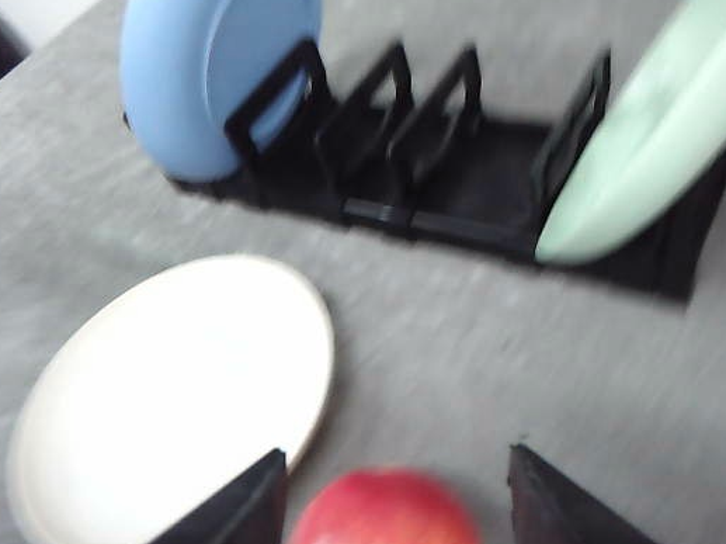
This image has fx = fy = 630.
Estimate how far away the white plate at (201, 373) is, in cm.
34.8
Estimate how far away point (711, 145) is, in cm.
21.7
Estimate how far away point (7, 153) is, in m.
0.580
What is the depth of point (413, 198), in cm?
41.3
